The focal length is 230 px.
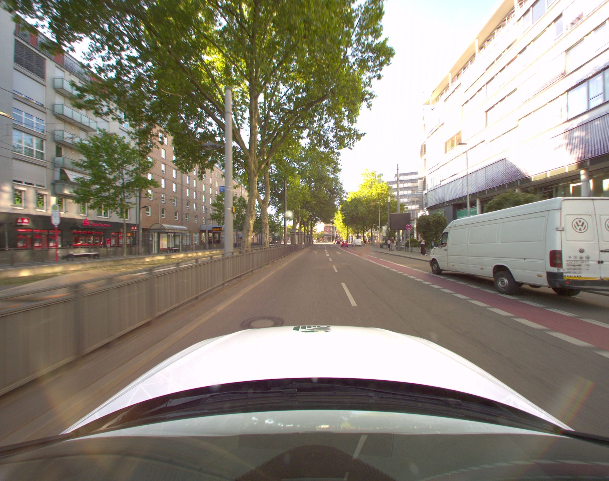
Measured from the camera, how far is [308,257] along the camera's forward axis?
2102cm

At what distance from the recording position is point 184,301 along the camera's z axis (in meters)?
4.66

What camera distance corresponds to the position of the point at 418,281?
9.10 metres

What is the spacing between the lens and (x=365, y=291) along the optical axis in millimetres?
7134

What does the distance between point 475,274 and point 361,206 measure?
177 ft

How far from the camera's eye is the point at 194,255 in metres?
25.5

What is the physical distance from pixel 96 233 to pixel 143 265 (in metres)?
22.7

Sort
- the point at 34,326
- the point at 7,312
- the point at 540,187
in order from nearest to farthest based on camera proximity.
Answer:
1. the point at 7,312
2. the point at 34,326
3. the point at 540,187

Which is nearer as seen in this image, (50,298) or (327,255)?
(50,298)

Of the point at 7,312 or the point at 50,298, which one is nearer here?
the point at 7,312

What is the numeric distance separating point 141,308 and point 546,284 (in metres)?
8.61

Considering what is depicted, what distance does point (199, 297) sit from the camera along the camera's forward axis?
5.22 m

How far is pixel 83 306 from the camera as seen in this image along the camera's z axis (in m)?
2.69

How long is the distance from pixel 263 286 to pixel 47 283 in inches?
373

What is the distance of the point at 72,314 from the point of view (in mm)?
2550

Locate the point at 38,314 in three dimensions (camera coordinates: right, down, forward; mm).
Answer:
(-2666, 730, 2246)

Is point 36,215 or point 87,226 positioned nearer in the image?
point 36,215

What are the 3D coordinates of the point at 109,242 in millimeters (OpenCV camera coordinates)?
(-27152, 435, 31009)

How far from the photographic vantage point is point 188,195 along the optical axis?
50.9 meters

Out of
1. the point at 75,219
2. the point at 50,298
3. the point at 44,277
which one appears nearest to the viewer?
the point at 50,298

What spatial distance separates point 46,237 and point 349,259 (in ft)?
103

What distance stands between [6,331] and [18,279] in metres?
13.7

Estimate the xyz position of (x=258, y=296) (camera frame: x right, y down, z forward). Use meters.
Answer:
(-1.48, 1.65, 6.69)
